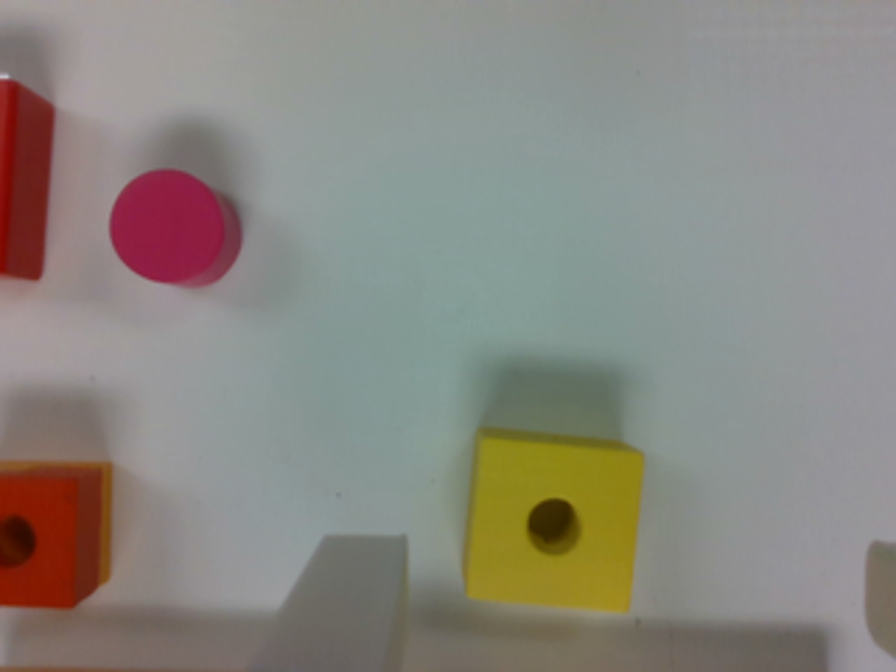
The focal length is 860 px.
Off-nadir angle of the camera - 2°
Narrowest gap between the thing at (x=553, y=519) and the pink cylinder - 3.6 inches
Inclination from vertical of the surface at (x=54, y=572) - 80°
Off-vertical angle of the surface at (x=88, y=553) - 1°
